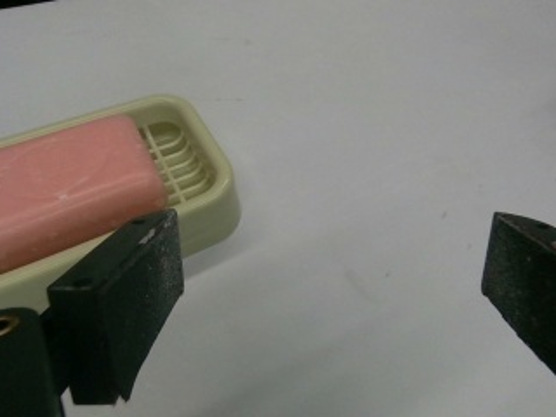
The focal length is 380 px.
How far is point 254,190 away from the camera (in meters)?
0.217

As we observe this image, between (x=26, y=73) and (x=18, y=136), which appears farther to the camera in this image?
(x=26, y=73)

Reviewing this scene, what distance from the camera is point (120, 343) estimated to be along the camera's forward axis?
68 mm

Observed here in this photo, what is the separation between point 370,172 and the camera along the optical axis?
22.8 cm

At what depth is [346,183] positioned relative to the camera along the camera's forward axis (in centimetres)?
22.3

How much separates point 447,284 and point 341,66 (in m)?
0.182

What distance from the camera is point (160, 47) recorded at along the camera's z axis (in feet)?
0.957

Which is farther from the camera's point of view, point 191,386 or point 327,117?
point 327,117

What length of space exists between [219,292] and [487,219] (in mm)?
155

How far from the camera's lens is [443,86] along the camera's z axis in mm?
280

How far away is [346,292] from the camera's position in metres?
0.183

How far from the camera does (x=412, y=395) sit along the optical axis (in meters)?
0.158

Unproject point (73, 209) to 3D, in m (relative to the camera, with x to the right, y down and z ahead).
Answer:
(-0.083, 0.000, 0.157)

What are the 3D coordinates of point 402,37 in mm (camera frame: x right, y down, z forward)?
(106, -146, 316)

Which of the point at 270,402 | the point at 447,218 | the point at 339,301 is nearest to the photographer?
the point at 270,402

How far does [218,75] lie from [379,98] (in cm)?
11.8

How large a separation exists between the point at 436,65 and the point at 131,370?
1.014 feet
